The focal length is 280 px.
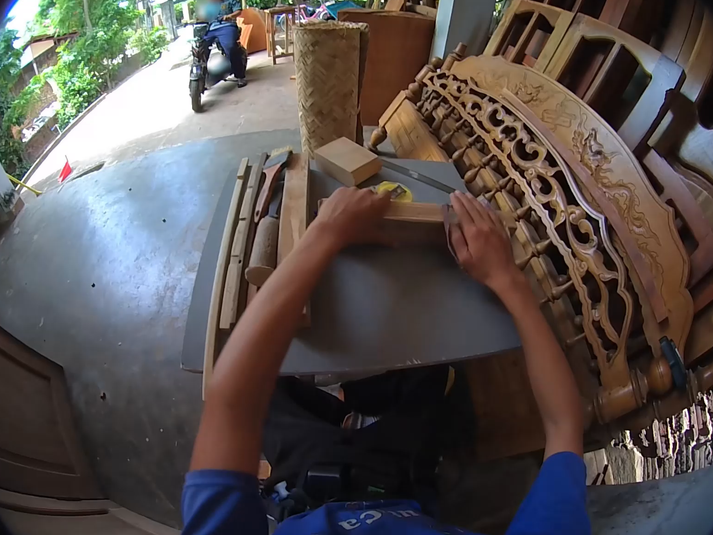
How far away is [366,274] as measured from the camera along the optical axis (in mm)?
373

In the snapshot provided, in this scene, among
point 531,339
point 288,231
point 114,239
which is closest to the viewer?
point 531,339

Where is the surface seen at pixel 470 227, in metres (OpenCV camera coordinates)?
(0.149, -0.053, 0.350)

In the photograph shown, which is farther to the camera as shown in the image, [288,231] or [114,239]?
[114,239]

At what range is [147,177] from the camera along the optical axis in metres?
1.282

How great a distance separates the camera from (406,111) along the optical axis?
1.105 metres

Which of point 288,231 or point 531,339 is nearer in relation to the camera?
point 531,339

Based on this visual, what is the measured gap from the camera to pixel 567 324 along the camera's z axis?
1.619 ft

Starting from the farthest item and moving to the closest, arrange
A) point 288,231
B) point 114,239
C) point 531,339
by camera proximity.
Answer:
point 114,239, point 288,231, point 531,339

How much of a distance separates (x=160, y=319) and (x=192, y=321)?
0.698m

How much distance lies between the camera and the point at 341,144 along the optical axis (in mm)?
490

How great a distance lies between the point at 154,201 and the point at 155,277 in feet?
1.700

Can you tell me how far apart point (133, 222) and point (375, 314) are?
1370 millimetres

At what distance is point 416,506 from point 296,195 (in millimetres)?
476

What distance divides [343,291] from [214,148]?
5.086ft

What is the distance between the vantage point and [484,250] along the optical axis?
13.27 inches

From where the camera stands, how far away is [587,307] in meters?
0.404

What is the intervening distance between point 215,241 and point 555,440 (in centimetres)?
53.1

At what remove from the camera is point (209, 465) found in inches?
5.81

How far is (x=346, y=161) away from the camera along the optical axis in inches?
18.20

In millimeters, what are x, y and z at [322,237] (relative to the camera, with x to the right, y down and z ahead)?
(-35, -31, 296)

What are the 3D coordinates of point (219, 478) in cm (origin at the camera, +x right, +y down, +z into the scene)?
(-9.6, 14.6, 13.8)

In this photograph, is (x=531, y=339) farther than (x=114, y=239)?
No
